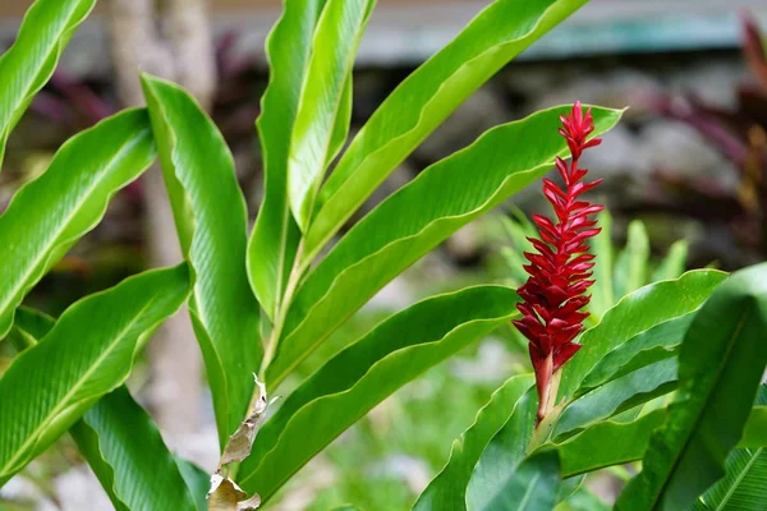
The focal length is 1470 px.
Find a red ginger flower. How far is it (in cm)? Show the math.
Pixel: (560, 263)
Edges: (540, 419), (578, 102)
Span in the image = √((578 − 540)² + (419 − 102)²) = 319 px
Actual span ≈ 20.8 cm
Depth = focal length × actual span / span in the image = 1470 × 20.8 / 319 = 95.8 cm
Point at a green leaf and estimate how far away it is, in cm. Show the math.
Pixel: (209, 247)
Edges: (175, 86), (234, 431)
Span in the image = √((234 − 175)² + (431 − 86)²) = 350 px
Actual span ≈ 29.0 cm
Depth = focal length × actual span / span in the image = 1470 × 29.0 / 350 = 121.8 cm
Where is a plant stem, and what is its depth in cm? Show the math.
Pixel: (547, 414)
Edges: (532, 451), (561, 371)
Span in the image = √((561 − 532)² + (451 − 371)²) = 85 px
Actual span ≈ 5.7 cm
Depth = focal length × actual span / span in the image = 1470 × 5.7 / 85 = 98.6 cm
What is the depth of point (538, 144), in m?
1.150
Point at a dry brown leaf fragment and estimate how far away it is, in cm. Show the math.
Pixel: (247, 429)
Edges: (226, 464), (265, 386)
Span in the image = √((265 − 226)² + (464 − 386)²) = 87 px
Actual span ≈ 6.1 cm
Depth = focal length × actual span / span in the image = 1470 × 6.1 / 87 = 103.1 cm
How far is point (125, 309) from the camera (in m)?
1.183
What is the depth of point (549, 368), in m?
0.961
